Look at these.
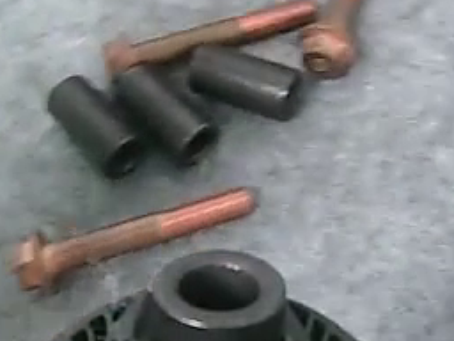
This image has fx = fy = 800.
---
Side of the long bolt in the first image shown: left.
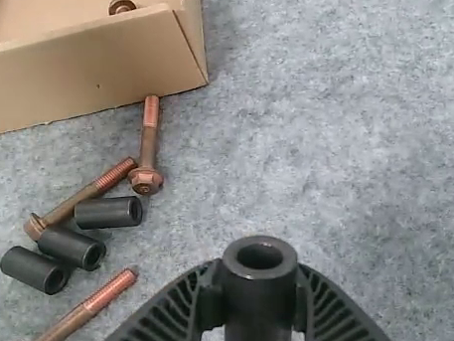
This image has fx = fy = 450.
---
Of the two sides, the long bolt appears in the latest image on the left.
